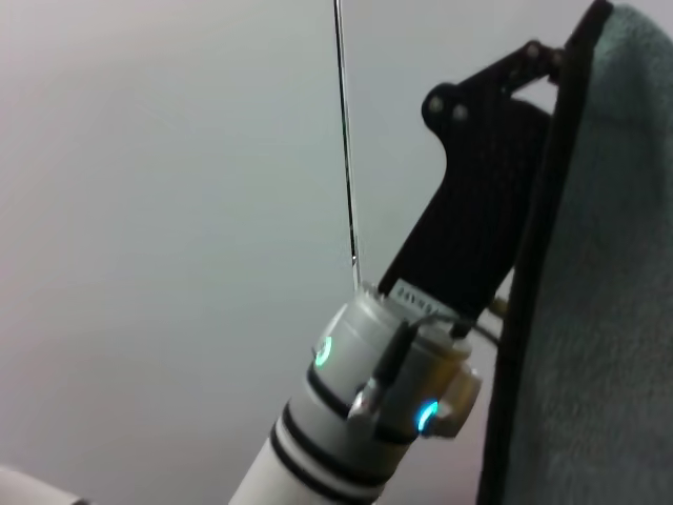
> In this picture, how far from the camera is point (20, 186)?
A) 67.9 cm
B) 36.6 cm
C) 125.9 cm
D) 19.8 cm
A) 67.9 cm
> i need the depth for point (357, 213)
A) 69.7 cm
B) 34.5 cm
A) 69.7 cm
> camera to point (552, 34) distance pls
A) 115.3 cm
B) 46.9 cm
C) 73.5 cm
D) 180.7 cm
C) 73.5 cm
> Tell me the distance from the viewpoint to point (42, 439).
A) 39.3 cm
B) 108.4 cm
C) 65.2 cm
C) 65.2 cm
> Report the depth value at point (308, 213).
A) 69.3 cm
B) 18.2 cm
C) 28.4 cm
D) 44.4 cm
A) 69.3 cm
